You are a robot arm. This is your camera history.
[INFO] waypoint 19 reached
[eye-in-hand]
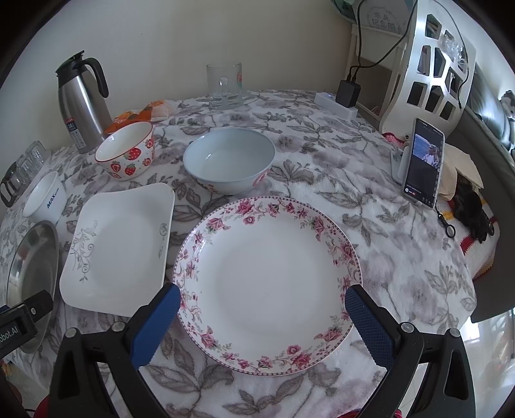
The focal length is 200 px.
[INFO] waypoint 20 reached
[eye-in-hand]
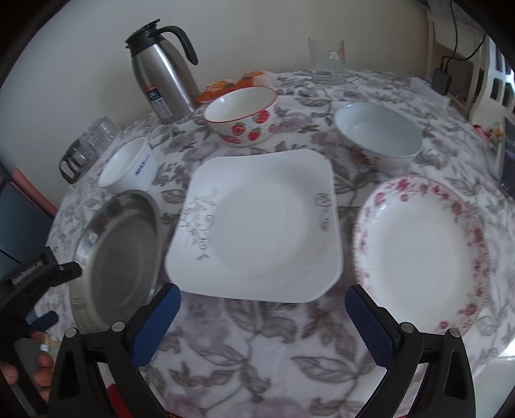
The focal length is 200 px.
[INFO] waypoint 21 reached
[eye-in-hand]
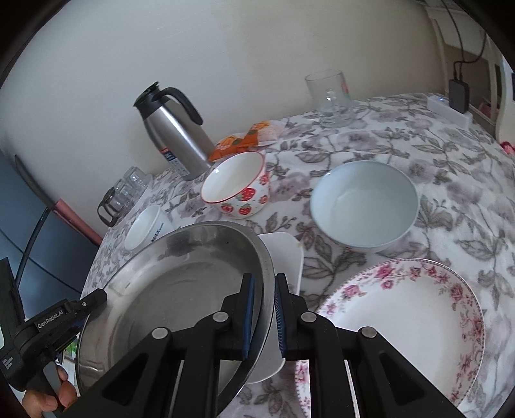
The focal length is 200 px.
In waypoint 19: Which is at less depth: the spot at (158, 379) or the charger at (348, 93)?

spot at (158, 379)

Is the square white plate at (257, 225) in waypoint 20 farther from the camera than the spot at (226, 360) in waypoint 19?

yes

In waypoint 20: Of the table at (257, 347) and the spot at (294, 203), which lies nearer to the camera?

table at (257, 347)

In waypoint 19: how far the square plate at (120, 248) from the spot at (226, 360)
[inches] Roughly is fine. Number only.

7

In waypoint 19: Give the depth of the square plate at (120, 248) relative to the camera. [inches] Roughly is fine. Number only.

8

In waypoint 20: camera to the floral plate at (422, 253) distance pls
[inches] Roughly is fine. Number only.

6

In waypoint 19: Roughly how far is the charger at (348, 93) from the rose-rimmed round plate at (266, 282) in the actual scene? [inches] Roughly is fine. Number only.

18

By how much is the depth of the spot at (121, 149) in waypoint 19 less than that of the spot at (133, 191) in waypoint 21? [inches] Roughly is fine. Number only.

12

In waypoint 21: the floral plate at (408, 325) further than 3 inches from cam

yes

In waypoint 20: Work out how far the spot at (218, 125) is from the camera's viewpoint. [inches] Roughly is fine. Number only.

9

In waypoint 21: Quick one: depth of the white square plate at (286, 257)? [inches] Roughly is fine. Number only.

8

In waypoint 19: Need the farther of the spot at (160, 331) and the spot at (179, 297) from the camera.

spot at (179, 297)

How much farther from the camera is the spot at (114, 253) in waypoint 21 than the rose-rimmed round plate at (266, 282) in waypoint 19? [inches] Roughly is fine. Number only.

12

